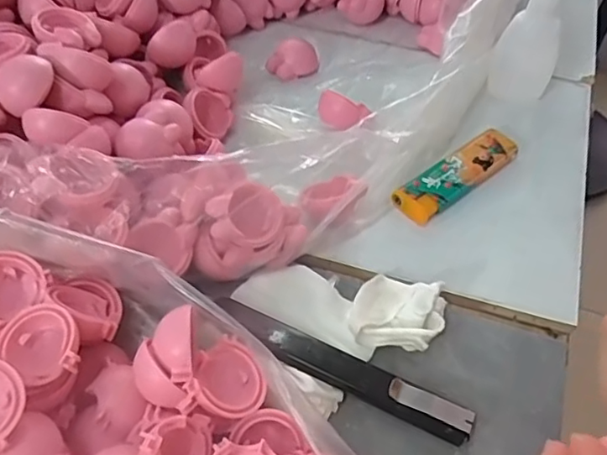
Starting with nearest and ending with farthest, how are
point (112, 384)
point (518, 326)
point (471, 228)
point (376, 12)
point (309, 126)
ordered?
point (112, 384), point (518, 326), point (471, 228), point (309, 126), point (376, 12)

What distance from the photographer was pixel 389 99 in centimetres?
35.2

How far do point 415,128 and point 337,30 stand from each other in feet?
0.465

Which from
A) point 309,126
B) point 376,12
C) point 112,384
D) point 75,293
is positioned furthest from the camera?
point 376,12

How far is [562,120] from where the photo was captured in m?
0.352

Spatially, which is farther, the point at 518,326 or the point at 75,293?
the point at 518,326

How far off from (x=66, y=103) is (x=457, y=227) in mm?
202

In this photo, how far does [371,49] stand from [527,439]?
26.3 centimetres

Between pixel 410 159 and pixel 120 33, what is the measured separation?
171mm

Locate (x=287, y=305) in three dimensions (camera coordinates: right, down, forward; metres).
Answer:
(-0.007, 0.036, 0.266)

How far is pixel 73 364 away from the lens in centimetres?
20.2

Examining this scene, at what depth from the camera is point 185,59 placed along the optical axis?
13.35 inches

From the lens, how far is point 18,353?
0.687 feet

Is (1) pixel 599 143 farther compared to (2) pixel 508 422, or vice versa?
(1) pixel 599 143

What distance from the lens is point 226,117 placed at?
0.335 meters

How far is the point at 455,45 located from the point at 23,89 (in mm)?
231

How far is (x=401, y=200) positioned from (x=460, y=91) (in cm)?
7.7

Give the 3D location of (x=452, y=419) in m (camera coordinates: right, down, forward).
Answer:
(0.059, 0.076, 0.226)

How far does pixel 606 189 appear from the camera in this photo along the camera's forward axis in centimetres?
163.2

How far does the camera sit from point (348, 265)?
0.943 ft

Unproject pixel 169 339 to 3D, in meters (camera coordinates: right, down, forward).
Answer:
(-0.050, 0.042, 0.215)

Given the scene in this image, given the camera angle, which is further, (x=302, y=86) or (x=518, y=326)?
(x=302, y=86)

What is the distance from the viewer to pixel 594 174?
1616 mm
